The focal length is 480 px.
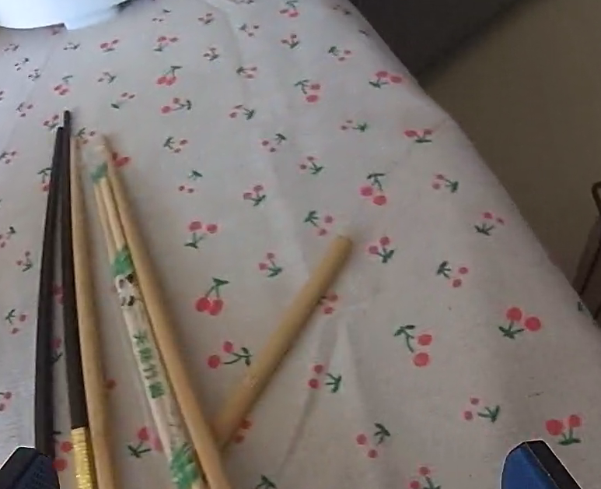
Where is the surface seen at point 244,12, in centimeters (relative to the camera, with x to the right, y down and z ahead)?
(-3.6, -15.2, 35.3)

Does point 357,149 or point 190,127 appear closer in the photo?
point 357,149

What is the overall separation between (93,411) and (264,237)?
106 mm

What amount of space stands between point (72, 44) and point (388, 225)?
10.44 inches

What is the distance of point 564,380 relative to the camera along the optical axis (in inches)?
7.73

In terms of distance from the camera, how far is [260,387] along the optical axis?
0.215m

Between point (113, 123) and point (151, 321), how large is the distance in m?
0.137

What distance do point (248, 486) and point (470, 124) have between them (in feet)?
1.962

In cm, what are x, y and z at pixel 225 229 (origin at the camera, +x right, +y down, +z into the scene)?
(-3.4, -0.7, 26.2)

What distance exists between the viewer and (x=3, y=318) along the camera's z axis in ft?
0.831

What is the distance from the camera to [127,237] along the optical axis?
0.851 ft

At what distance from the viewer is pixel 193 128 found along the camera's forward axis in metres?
0.301

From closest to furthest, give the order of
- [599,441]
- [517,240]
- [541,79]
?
[599,441]
[517,240]
[541,79]

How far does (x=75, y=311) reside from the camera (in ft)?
0.803

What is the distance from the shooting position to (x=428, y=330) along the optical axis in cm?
21.8

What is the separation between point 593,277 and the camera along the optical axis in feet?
1.303

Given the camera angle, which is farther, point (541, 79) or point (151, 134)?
point (541, 79)
